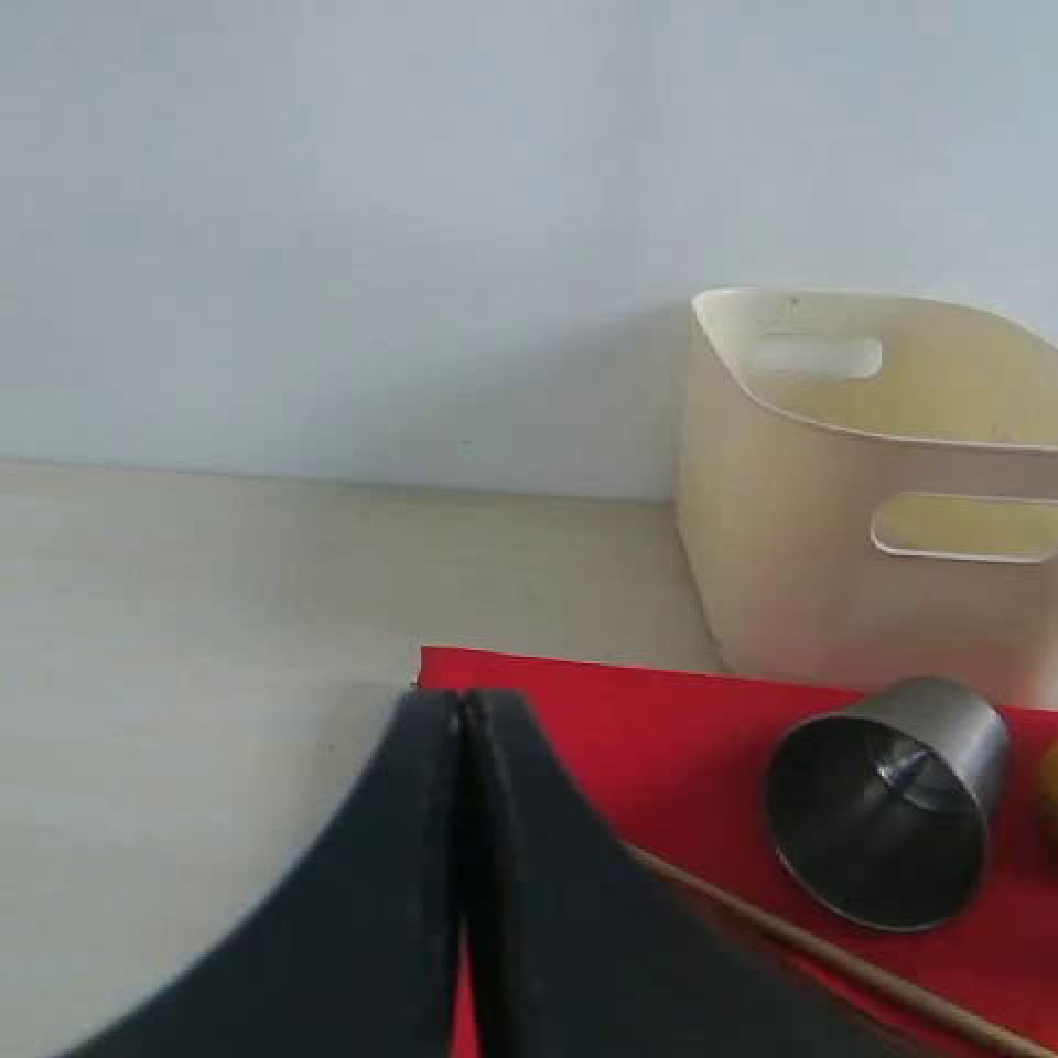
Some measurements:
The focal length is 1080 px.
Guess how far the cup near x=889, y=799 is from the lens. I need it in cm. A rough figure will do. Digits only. 41
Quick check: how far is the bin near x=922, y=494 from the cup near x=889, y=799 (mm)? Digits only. 117
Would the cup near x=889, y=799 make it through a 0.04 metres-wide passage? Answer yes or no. no
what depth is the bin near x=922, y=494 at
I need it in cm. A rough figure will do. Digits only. 43
